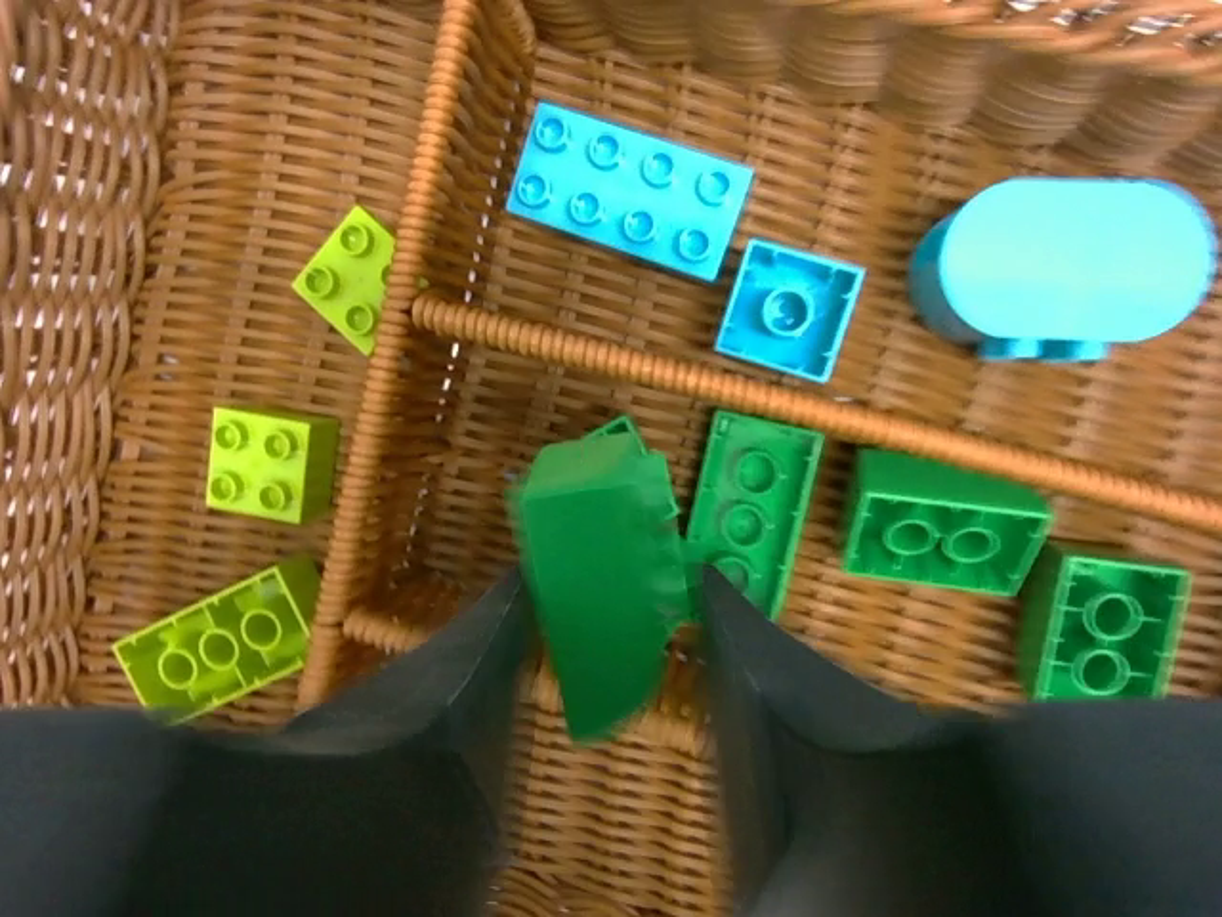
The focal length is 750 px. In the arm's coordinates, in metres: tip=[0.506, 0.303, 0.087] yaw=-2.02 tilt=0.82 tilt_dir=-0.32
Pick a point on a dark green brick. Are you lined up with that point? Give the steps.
Dark green brick: at (602, 574)
Where the gripper would land if lowered vertically: (610, 576)
Offset right in the image ≈ 0.001 m
Offset up in the image ≈ 0.005 m
Image right, in the arm's axes = (cos(yaw), sin(yaw)) = (cos(-2.02), sin(-2.02)) = (-0.434, -0.901)
Image up, in the arm's axes = (-sin(yaw), cos(yaw)) = (0.901, -0.434)
Move = offset right · image right + offset up · image up = 0.001 · (-0.434, -0.901) + 0.005 · (0.901, -0.434) = (0.004, -0.003) m
New position = tip + move = (0.506, 0.303) + (0.004, -0.003) = (0.510, 0.300) m
Length of the move = √(0.004² + (-0.003)²) = 0.005 m
Lined up (within 0.02 m)? 0.005 < 0.02, so yes
